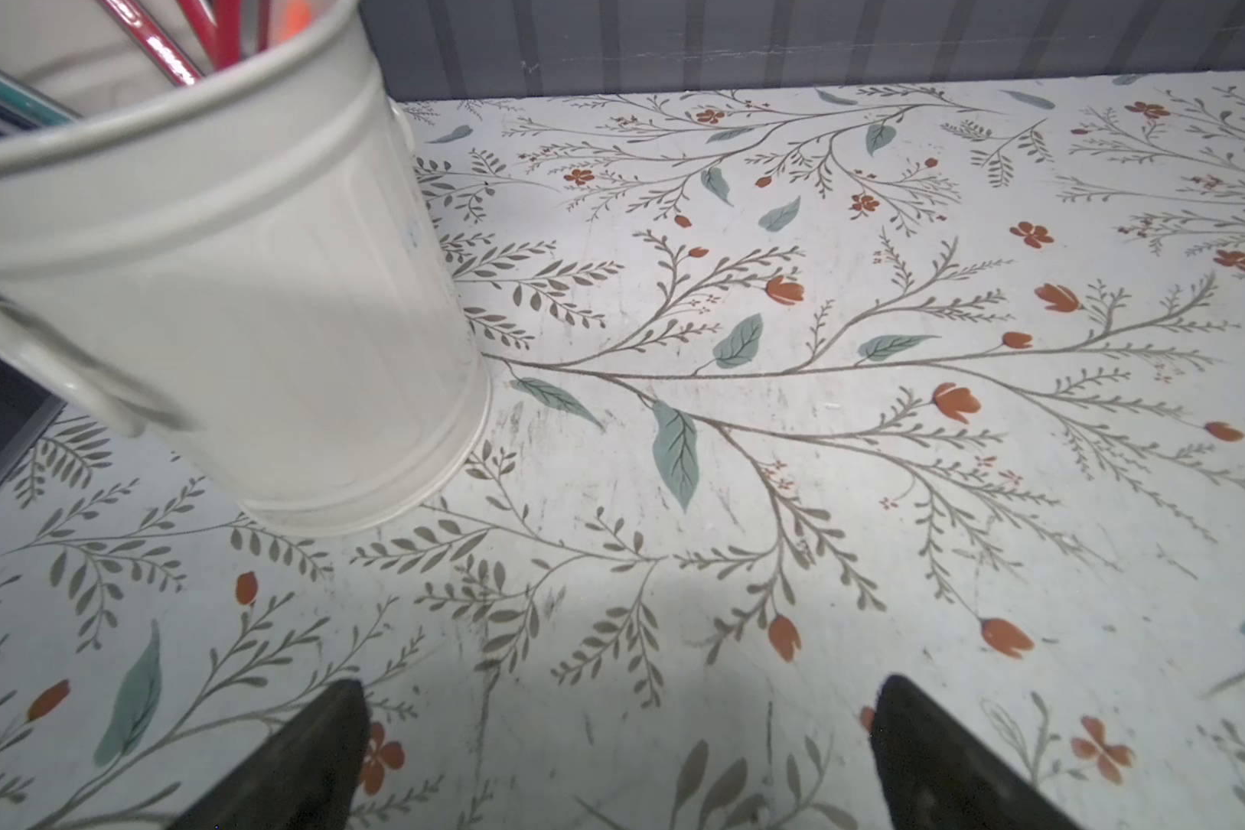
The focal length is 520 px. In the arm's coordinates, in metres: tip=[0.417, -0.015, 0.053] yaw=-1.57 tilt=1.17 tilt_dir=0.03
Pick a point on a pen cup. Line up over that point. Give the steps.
Pen cup: at (186, 252)
Where the gripper would land: (628, 744)
Error right in the picture ≈ -0.073 m
Error up in the picture ≈ 0.056 m
Picture right, in the arm's axes = (cos(yaw), sin(yaw)) = (cos(-1.57), sin(-1.57)) = (0.001, -1.000)
Picture up, in the arm's axes = (-sin(yaw), cos(yaw)) = (1.000, 0.001)
Move = error right · picture right + error up · picture up = -0.073 · (0.001, -1.000) + 0.056 · (1.000, 0.001) = (0.056, 0.073) m
New position = tip + move = (0.417, -0.015) + (0.056, 0.073) = (0.473, 0.058) m
Length of the move = √(0.056² + 0.073²) = 0.092 m
Lined up before moving (within 0.02 m)? 0.092 ≥ 0.02, so no
